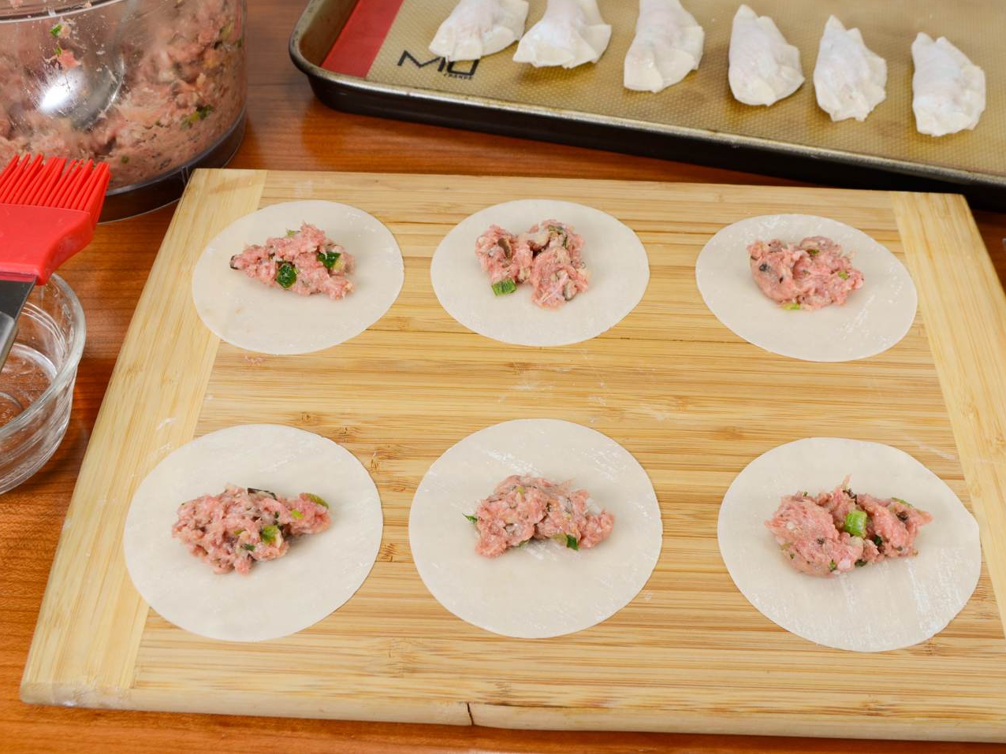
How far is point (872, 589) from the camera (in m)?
0.429
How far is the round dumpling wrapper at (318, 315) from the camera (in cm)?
50.0
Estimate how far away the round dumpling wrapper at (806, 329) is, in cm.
50.5
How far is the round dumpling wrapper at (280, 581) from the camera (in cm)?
42.7
